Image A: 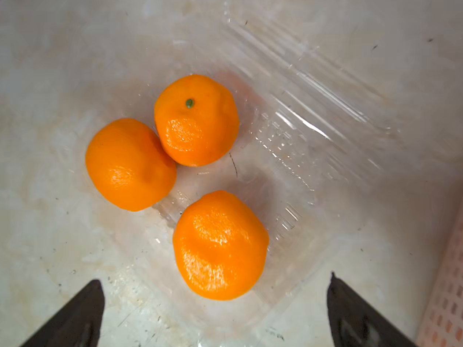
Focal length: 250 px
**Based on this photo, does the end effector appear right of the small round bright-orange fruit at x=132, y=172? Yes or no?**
yes

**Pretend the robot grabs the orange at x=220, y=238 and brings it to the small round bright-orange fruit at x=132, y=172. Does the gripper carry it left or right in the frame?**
left

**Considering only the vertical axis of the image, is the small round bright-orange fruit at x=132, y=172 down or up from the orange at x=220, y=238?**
up

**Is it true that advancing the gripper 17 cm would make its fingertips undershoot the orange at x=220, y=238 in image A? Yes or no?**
no

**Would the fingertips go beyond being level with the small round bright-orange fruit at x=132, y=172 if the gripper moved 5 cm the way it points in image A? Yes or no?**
no

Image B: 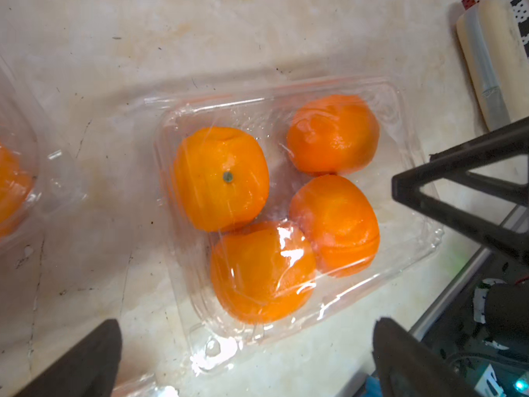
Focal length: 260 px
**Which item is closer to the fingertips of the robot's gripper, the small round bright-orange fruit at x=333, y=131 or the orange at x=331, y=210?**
the orange

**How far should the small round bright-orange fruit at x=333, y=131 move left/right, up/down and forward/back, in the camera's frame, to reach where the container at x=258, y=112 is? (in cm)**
5.5 cm to the left; 2.8 cm up; 5.2 cm forward

